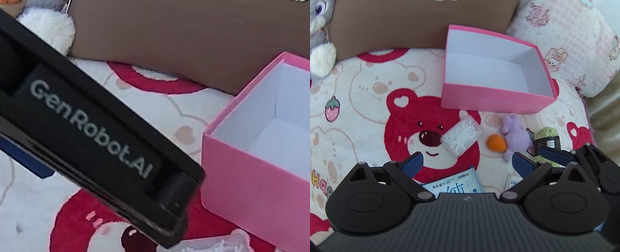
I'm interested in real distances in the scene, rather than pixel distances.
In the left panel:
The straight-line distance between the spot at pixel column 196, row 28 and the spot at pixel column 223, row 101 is 119 millimetres.
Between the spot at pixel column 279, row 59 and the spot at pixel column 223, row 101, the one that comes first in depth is the spot at pixel column 279, row 59.
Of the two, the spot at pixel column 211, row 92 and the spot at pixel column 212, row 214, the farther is the spot at pixel column 211, row 92.
